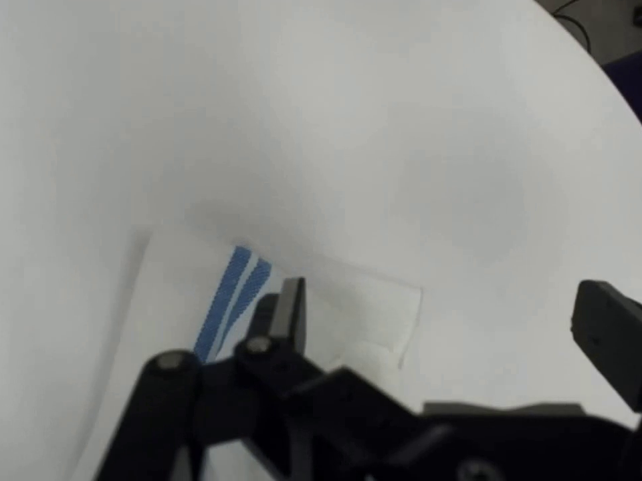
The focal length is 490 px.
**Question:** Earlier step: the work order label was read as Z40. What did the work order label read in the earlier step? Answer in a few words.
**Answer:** Z40

**Question:** dist the spot at pixel 3,278 to the towel located at 171,280? Use inches.
**Answer:** 3.4 inches.

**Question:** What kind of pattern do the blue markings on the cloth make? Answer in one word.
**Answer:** Stripes

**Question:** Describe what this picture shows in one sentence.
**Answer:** A black robot gripper is over a white table with a white cloth that has blue stripes lying on it.

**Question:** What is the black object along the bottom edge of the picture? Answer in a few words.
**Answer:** A robot gripper

